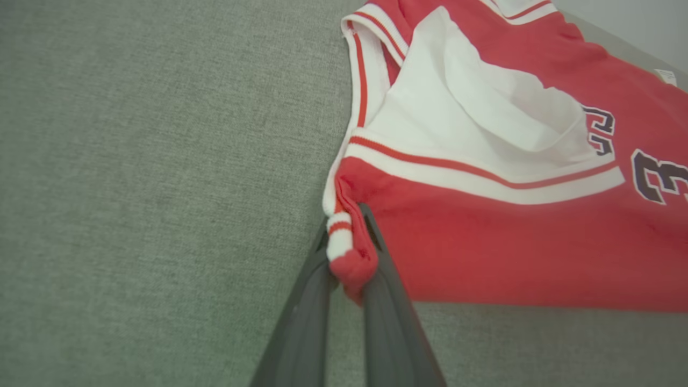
For the log: distance between pixel (428, 110) and pixel (121, 108)?
1: 2 centimetres
2: 4 centimetres
3: 8 centimetres
4: 15 centimetres
4
How far into the scene is pixel (346, 361), counting from the camera?
1: 12 centimetres
2: 23 centimetres
3: 6 centimetres
1
Could you figure out which of pixel (121, 108) and pixel (363, 55) is farther away?
1: pixel (363, 55)
2: pixel (121, 108)
1
Depth comparison between pixel (428, 110) and pixel (109, 258): which is farther?
1: pixel (109, 258)
2: pixel (428, 110)
2
Estimate depth: pixel (452, 85).
1: 9 centimetres
2: 42 centimetres
3: 25 centimetres
4: 15 centimetres
4
What's the depth of pixel (264, 259) in this frame?
1: 68 centimetres
2: 21 centimetres
3: 37 centimetres
4: 12 centimetres
4
